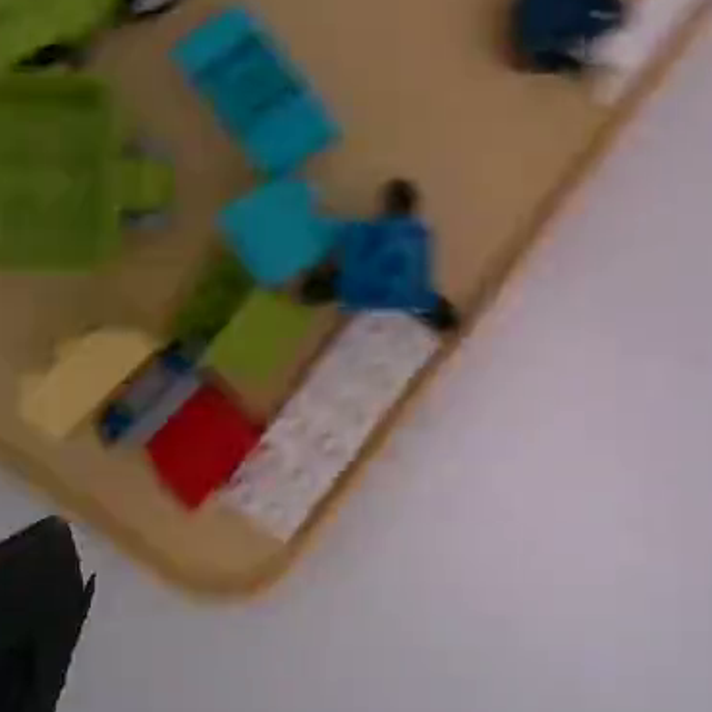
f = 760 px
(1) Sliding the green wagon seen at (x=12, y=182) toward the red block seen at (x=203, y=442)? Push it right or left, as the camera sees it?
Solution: right
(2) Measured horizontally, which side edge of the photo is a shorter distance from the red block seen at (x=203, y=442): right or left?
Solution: left
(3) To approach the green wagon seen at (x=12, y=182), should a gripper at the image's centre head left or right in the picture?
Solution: left
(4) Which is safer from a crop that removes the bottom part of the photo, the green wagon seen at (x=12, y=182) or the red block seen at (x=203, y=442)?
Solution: the green wagon
